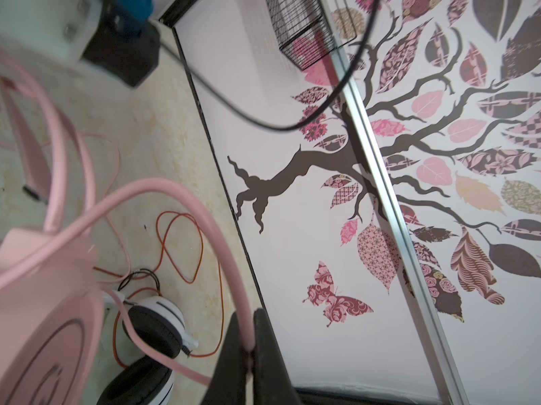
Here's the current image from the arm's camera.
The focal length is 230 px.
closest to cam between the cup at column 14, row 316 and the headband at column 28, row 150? The cup
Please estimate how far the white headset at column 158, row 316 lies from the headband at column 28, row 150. 0.293m
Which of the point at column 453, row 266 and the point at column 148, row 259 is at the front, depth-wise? The point at column 148, row 259
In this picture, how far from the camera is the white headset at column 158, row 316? 0.330m
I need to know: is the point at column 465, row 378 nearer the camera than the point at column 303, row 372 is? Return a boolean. True
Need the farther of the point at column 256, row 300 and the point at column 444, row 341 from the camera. The point at column 256, row 300
